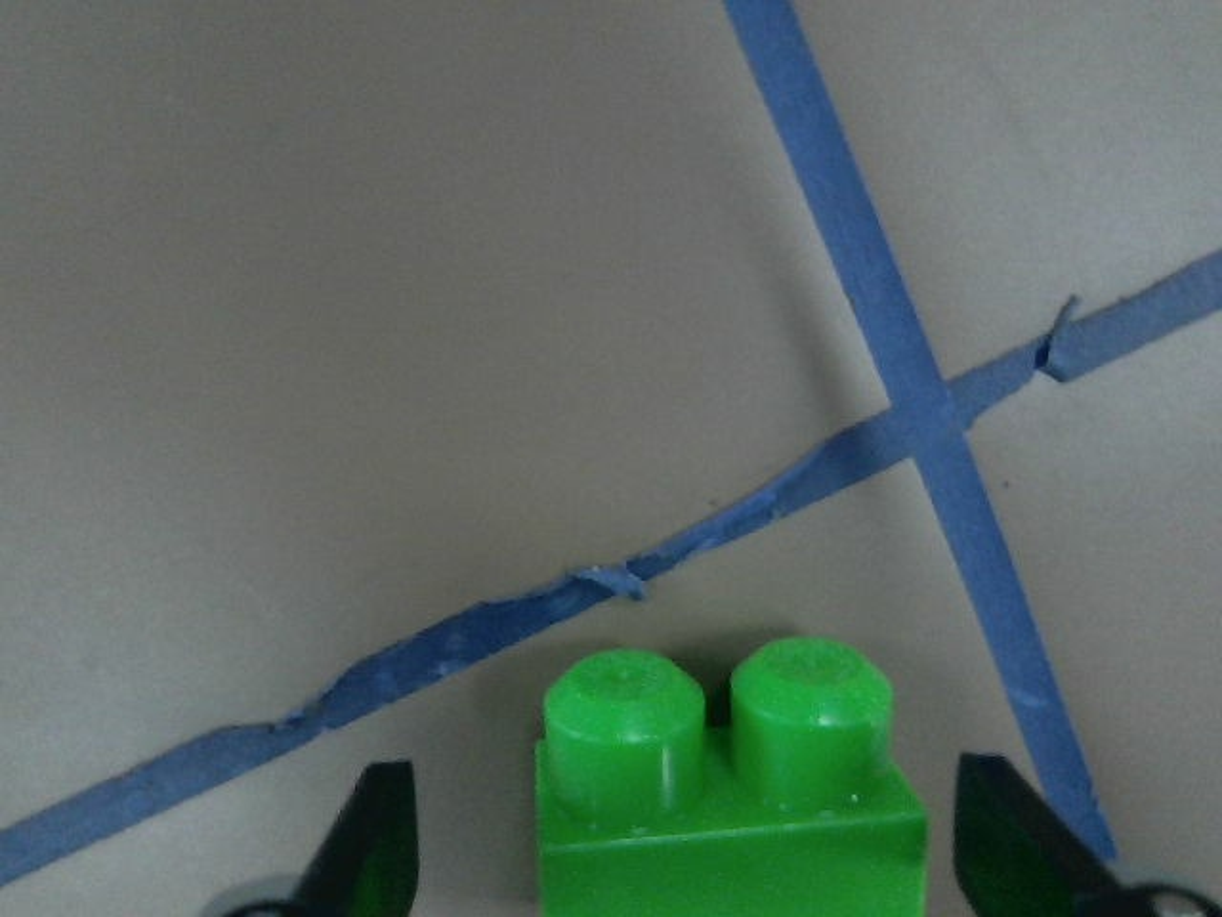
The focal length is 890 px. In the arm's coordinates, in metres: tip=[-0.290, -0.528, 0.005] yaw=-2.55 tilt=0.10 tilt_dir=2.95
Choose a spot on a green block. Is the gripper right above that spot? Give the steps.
Green block: pixel (783, 812)
Going straight down, the gripper lands at: (680, 778)
Offset right in the picture ≈ 0.014 m
Offset up in the picture ≈ 0.004 m
Picture right, in the arm's axes = (cos(yaw), sin(yaw)) = (cos(-2.55), sin(-2.55)) = (-0.830, -0.558)
Picture up, in the arm's axes = (-sin(yaw), cos(yaw)) = (0.558, -0.830)
Move = offset right × picture right + offset up × picture up = 0.014 × (-0.830, -0.558) + 0.004 × (0.558, -0.830) = (-0.009, -0.011) m
New position = tip + move = (-0.290, -0.528) + (-0.009, -0.011) = (-0.299, -0.539) m
Distance to move = √((-0.009)² + (-0.011)²) = 0.014 m
Lined up (within 0.02 m)? 0.014 < 0.02, so yes
